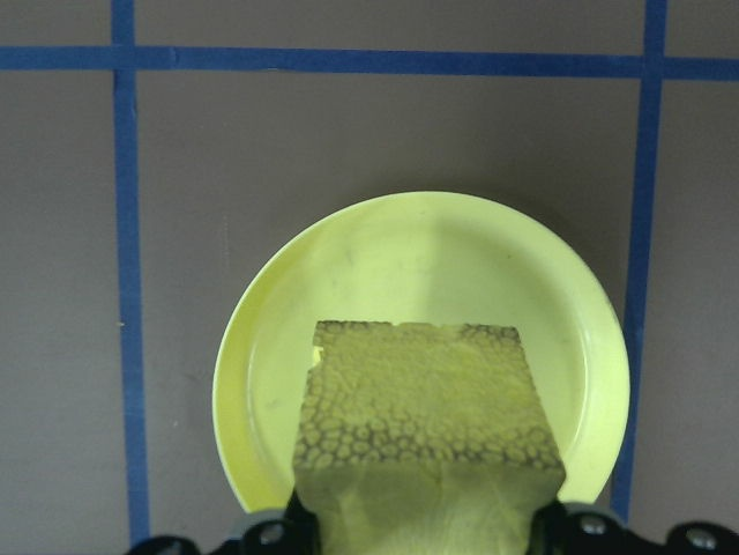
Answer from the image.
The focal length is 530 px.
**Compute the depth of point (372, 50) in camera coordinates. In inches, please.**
9.3 in

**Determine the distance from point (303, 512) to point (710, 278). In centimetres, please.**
22.9 cm

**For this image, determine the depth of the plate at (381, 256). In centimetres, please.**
24.3 cm

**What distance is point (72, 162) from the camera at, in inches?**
9.3 in

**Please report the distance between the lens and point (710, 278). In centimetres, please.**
25.4 cm

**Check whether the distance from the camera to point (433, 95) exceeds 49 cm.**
no

